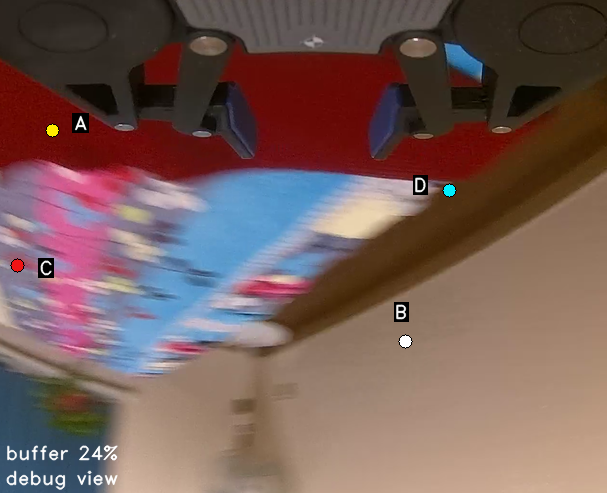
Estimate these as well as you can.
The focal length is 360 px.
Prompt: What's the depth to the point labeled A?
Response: 0.9 feet

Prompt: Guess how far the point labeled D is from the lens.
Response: 3.5 feet

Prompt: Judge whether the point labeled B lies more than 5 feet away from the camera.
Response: no

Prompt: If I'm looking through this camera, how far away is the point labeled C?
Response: 1.9 feet

